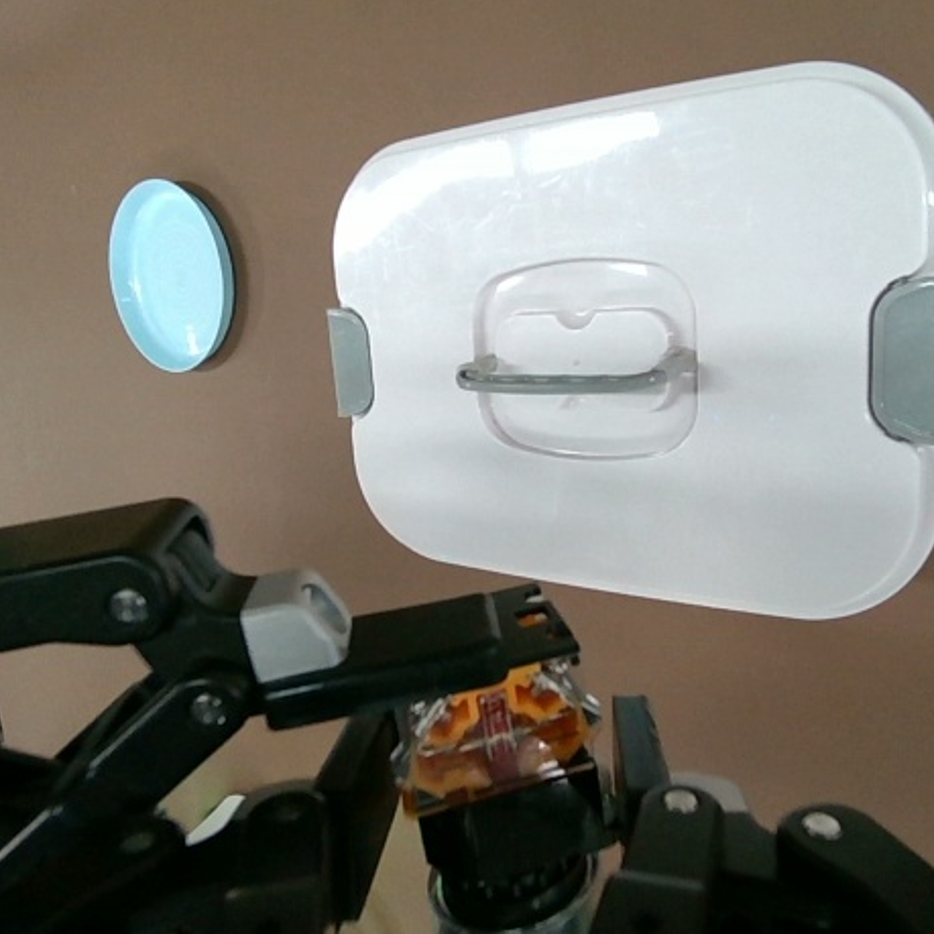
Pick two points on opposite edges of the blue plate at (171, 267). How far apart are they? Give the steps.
Physical span ~ 17.5 cm
Opposite edges: (171, 184), (171, 371)
Span in the image = 371 - 184 = 187 px
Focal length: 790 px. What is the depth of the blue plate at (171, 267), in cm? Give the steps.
Depth = focal length * physical span / span in the image = 790 * 17.5 / 187 = 73.9 cm
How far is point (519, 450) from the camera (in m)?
0.42
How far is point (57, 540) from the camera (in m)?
0.14
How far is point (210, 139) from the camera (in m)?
0.71
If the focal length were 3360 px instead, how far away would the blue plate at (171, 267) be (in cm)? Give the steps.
Depth = focal length * physical span / span in the image = 3360 * 17.5 / 187 = 314.4 cm
